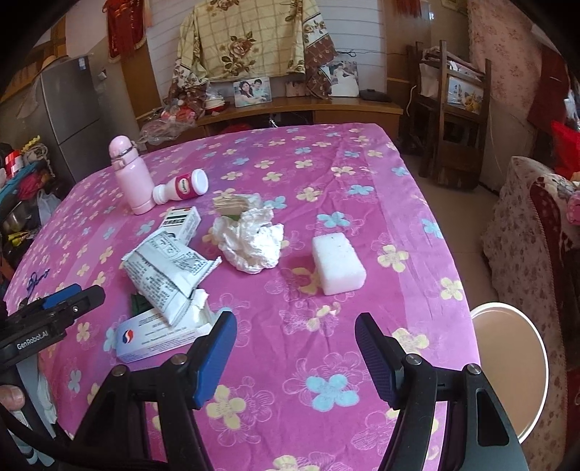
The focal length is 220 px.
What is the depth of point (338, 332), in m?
0.194
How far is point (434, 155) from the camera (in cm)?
100.2
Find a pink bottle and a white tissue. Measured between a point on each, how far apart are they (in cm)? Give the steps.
Pink bottle: pixel (131, 172), depth ≈ 31.3 cm
White tissue: pixel (250, 242), depth ≈ 23.0 cm
Difference across the image ≈ 29.3 cm
Depth difference = 31.3 − 23.0 = 8.3 cm
Total distance = √(difference across the image² + depth difference²) = √(29.3² + 8.3²) = 30.5 cm
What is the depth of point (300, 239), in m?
0.277
